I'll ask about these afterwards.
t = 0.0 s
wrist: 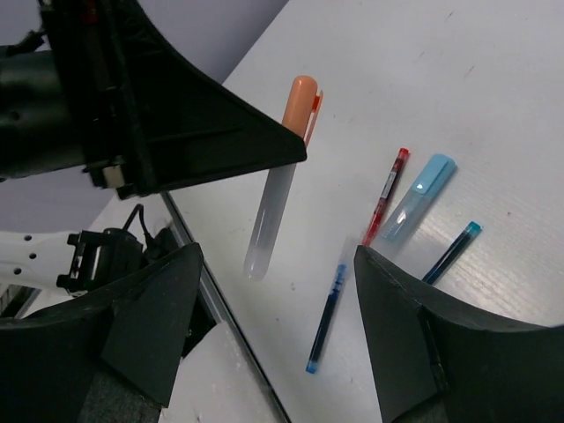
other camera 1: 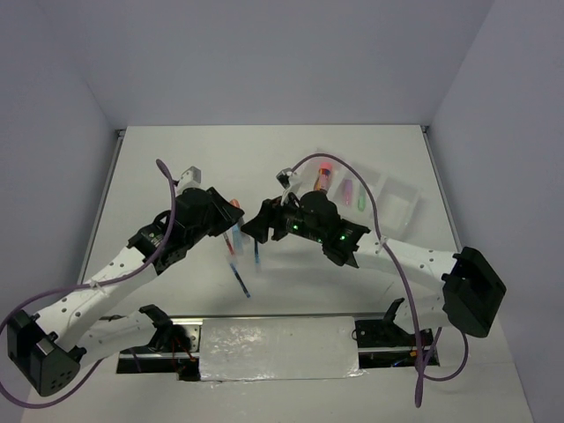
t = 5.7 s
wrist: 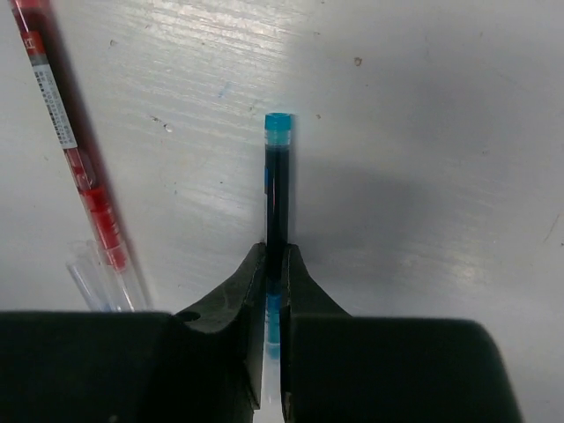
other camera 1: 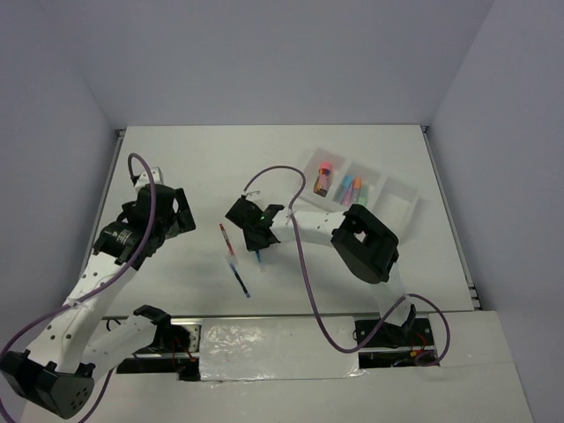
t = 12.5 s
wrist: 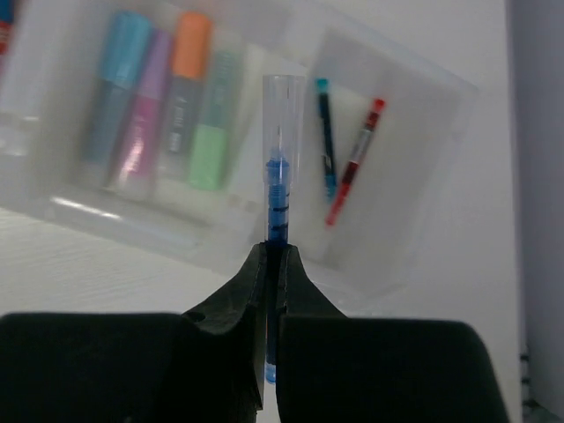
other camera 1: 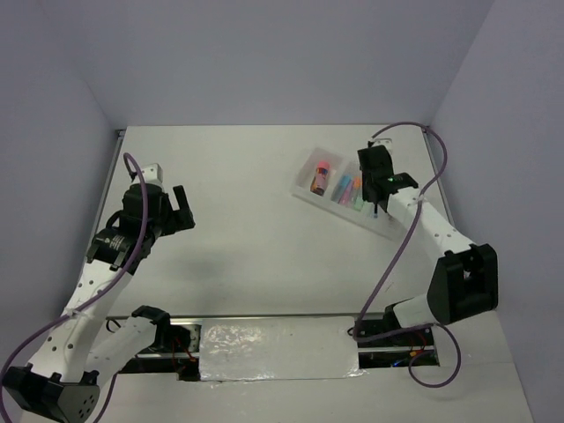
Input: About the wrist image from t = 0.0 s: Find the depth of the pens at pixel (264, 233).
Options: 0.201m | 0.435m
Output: 0.201m
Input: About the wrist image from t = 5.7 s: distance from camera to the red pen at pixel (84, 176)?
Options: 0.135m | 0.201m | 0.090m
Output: 0.135m
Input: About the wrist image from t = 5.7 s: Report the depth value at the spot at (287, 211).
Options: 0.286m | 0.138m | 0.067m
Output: 0.138m
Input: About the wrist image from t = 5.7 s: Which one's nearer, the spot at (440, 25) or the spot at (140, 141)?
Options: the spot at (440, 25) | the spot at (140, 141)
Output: the spot at (440, 25)
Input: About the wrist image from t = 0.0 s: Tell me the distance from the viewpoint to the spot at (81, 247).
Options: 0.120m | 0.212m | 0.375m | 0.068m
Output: 0.375m
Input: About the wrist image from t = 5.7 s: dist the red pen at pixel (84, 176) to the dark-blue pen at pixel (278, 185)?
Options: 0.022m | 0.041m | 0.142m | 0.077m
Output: 0.077m
